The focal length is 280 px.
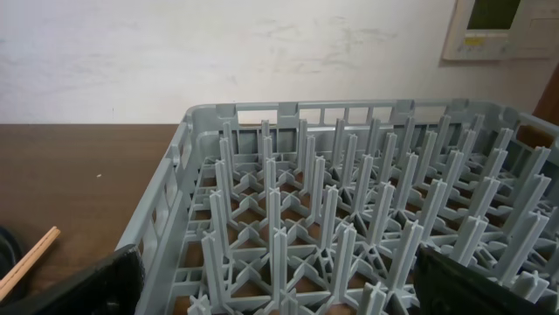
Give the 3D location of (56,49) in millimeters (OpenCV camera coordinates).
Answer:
(-431, -209, 548)

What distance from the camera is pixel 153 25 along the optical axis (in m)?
0.528

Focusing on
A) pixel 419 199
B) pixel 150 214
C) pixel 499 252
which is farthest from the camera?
pixel 419 199

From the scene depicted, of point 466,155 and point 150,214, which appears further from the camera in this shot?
point 466,155

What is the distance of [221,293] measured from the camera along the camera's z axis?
0.771 feet

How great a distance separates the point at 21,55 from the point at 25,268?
0.501m

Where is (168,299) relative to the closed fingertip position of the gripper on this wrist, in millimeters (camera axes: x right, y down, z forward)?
(-93, 88, 147)

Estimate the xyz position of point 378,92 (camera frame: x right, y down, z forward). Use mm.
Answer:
(215, -136, 598)

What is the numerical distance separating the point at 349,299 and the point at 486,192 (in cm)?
17.3

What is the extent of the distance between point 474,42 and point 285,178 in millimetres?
471

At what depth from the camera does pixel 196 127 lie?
0.423 metres

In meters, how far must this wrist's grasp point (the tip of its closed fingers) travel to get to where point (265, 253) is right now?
0.206

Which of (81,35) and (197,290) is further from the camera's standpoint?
(81,35)

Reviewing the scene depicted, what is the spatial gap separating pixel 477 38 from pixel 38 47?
851 millimetres

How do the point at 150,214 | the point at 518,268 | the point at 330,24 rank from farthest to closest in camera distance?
the point at 330,24 → the point at 518,268 → the point at 150,214

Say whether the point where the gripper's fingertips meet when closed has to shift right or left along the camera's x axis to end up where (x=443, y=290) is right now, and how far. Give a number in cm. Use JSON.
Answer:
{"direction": "right", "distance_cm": 4.7}

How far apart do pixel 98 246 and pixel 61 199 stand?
12.8 centimetres

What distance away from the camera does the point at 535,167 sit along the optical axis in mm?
344

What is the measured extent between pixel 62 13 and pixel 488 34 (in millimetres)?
803

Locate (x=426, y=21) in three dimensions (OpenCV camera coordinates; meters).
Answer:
(0.282, -0.254, 0.530)

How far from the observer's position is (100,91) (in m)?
0.590

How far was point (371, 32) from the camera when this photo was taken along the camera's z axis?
53.9cm

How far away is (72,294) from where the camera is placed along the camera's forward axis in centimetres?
6.3

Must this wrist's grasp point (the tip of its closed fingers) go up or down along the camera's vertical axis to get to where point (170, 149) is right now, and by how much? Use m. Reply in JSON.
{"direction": "up", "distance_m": 0.043}

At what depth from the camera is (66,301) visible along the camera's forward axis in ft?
0.203

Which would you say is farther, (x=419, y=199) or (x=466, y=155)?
(x=466, y=155)

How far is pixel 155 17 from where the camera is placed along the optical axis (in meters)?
0.521
